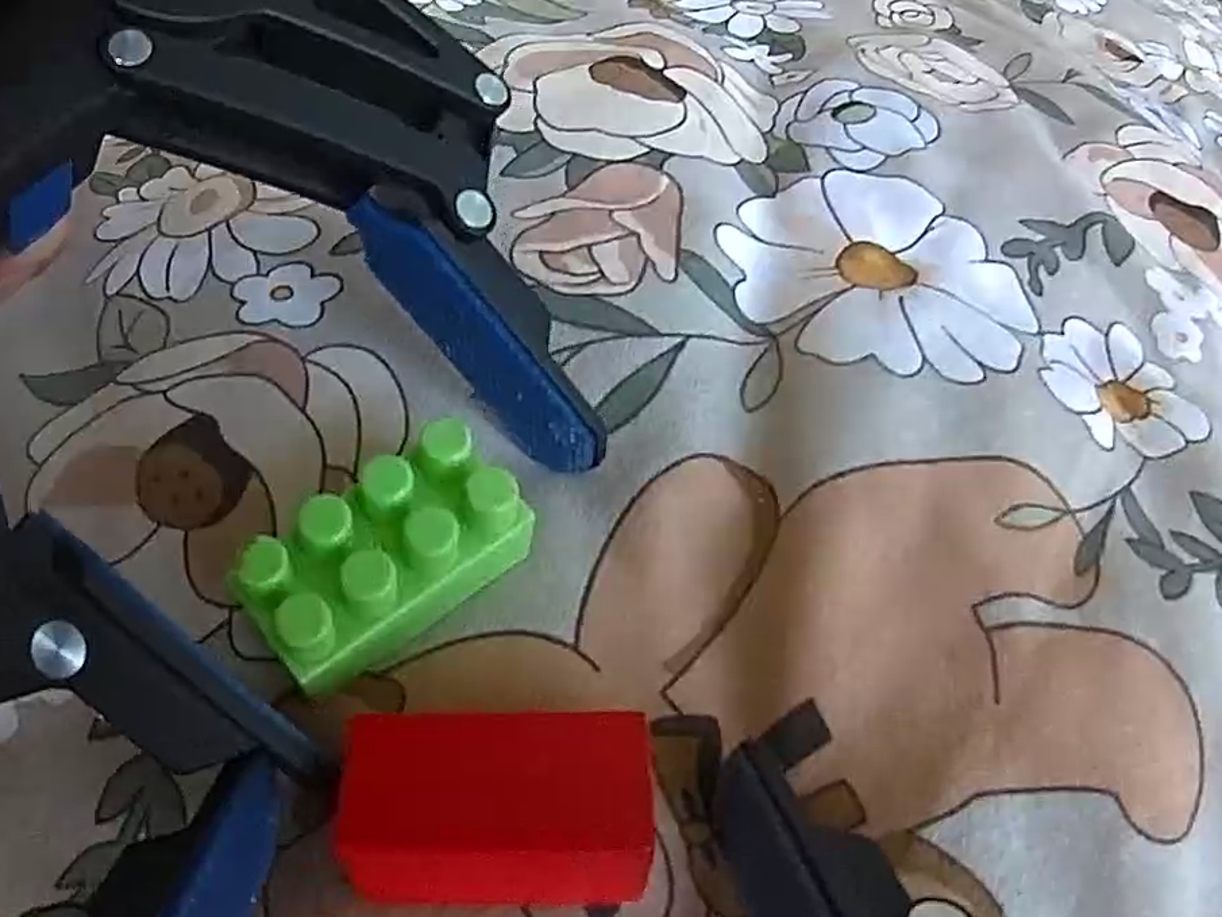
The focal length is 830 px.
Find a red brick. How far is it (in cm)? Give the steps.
Pixel: (494, 827)
Edge pixels: (335, 808), (654, 808)
Size in pixels = 654 − 335 = 319 px
Real size ≈ 3.9 cm
Distance = focal length × real size ÷ size in pixels = 830 × 3.9 ÷ 319 = 10.1 cm
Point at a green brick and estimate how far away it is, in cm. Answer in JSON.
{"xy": [385, 555], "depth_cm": 11.1}
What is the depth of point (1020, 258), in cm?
17.2
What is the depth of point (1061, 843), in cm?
9.8
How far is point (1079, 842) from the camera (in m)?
0.098
